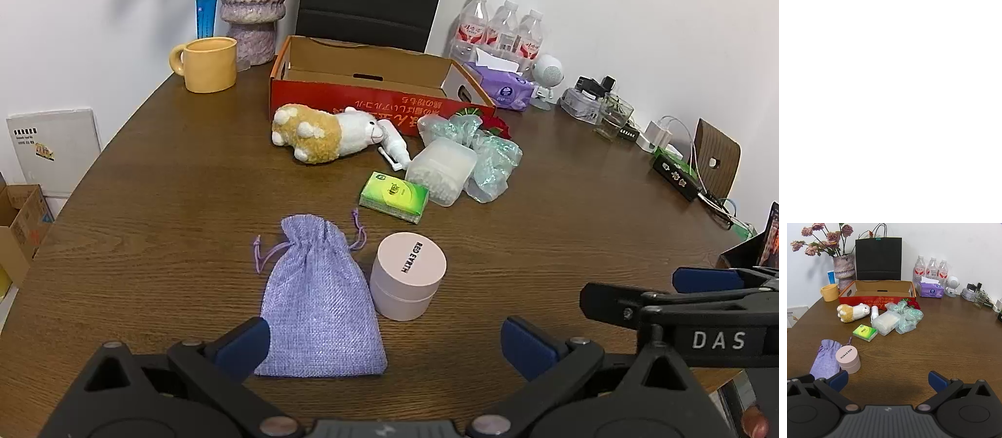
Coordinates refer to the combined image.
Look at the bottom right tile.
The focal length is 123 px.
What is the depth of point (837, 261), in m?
0.553
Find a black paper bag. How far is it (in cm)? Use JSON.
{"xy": [878, 258], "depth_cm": 54.5}
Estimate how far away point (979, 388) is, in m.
0.068
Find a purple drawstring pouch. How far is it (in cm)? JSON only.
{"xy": [825, 362], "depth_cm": 29.4}
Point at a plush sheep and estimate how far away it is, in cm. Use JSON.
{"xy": [853, 311], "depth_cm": 43.2}
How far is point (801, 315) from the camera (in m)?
1.007
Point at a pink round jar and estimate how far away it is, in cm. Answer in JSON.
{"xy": [848, 360], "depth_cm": 27.1}
